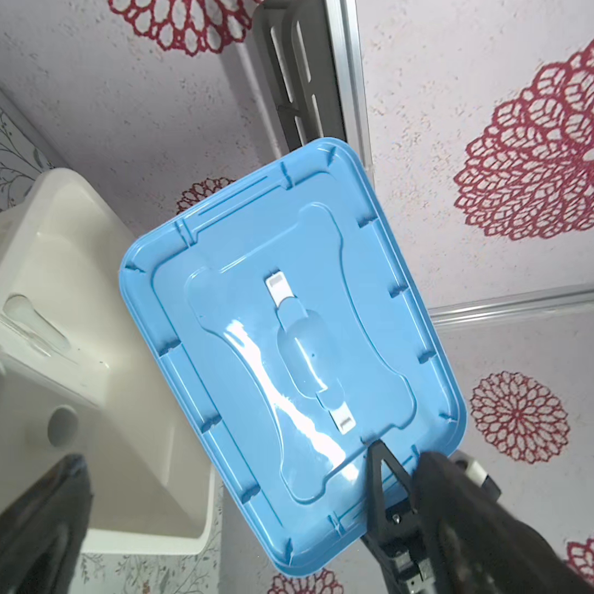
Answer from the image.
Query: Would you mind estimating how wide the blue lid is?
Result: roughly 241mm
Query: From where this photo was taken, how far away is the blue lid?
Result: roughly 332mm
